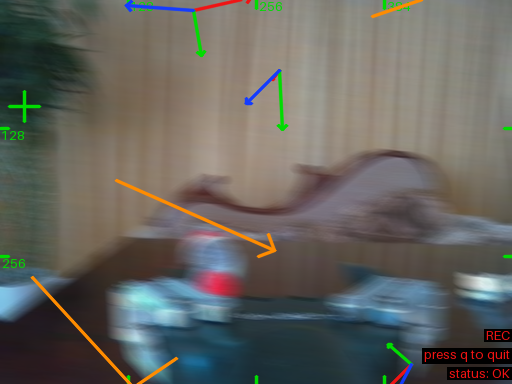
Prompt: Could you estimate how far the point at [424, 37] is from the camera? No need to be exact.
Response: 8 feet

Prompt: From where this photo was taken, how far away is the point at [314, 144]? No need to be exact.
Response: 8 feet

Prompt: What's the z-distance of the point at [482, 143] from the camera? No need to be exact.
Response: 8 feet

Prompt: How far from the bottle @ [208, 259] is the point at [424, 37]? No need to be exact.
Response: 9 feet

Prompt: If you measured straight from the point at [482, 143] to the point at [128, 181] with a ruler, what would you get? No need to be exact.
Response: 9 feet

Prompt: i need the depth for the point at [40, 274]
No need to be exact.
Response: 6 feet

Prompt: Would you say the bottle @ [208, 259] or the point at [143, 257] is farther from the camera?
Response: the point at [143, 257]

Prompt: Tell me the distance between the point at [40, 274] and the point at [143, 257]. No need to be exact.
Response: 5 feet

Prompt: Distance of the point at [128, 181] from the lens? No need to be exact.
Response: 8 feet

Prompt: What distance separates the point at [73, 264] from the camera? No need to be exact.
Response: 7 feet

